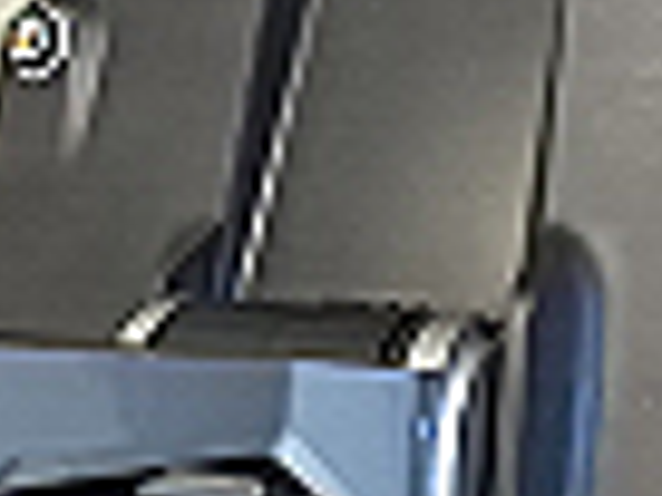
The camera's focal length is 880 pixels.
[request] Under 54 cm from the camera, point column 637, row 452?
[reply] Yes.
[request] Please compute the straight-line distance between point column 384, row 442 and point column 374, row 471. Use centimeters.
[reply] That's roughly 1.2 cm.
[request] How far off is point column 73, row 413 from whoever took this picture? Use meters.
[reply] I'd estimate 0.210 m.
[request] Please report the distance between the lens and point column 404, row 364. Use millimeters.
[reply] 354 mm, roughly.
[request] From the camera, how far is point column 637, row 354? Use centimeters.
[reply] Maybe 39.1 cm.
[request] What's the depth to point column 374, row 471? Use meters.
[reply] Around 0.322 m.
